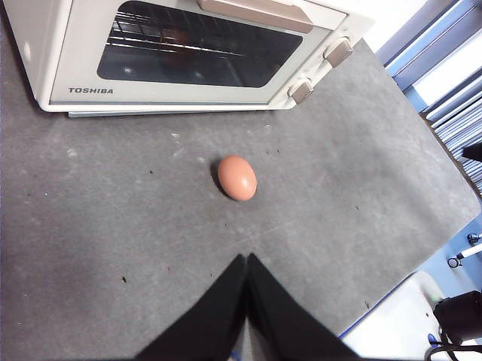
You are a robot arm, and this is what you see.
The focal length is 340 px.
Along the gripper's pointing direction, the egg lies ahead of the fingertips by 275 mm.
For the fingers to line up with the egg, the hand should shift 12 mm to the left.
